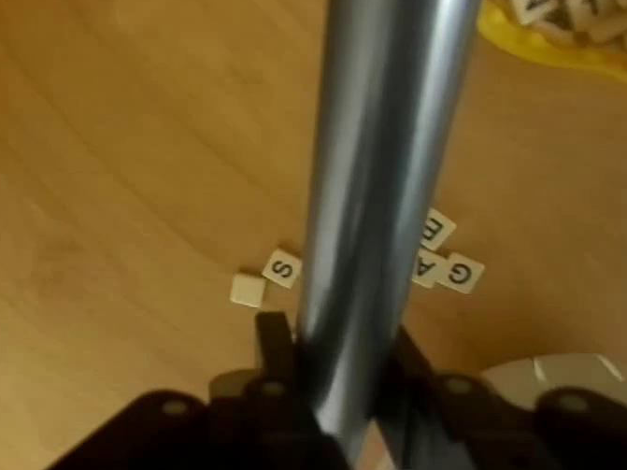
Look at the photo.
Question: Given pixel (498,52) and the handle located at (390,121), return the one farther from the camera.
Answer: pixel (498,52)

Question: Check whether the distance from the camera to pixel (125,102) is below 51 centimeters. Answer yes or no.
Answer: Yes.

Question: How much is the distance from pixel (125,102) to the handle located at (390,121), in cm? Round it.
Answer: 31

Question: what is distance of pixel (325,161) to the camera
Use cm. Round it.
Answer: 11

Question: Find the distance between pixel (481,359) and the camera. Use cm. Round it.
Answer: 41

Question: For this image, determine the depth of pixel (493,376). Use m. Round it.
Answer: 0.38

